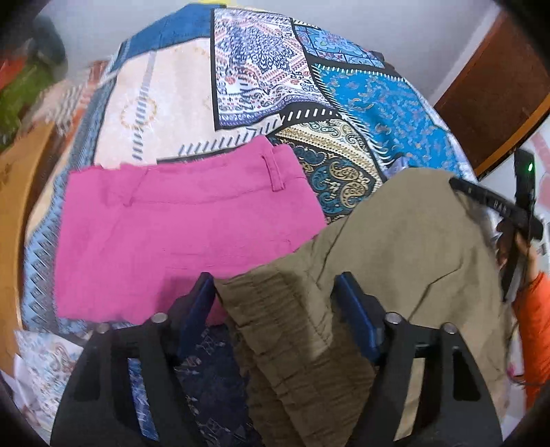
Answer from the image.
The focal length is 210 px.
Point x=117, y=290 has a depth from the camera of 12.5 centimeters.
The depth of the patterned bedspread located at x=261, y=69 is 25.0 centimeters.
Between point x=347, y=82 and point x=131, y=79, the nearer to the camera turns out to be point x=131, y=79.
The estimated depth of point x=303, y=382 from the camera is 7.8 centimeters.
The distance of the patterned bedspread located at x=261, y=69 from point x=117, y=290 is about 32.1 centimeters.
